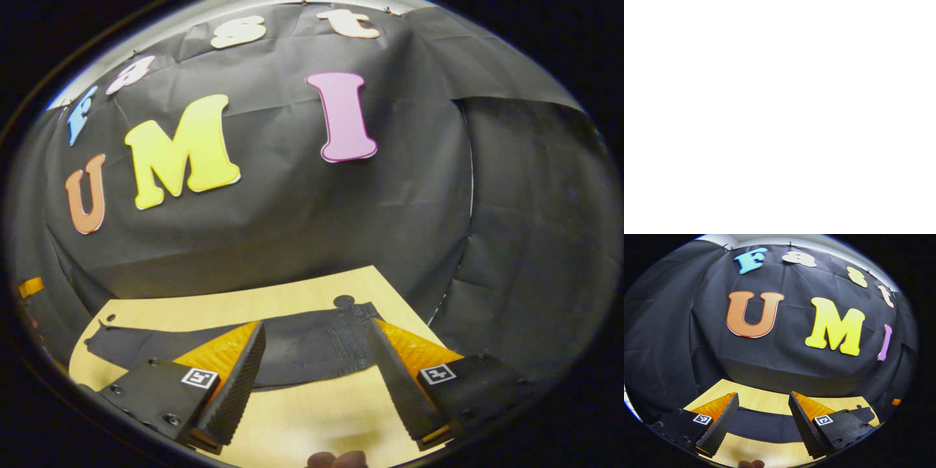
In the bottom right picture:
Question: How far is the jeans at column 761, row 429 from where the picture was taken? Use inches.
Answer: ~11.2 inches

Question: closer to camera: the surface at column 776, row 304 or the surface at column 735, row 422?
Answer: The surface at column 735, row 422

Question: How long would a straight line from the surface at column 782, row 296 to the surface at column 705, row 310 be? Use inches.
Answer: ~17.8 inches

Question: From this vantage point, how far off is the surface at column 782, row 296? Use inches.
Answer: ~18.0 inches

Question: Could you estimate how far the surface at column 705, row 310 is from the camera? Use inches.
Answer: ~17.8 inches

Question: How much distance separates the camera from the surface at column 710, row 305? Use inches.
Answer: ~17.9 inches

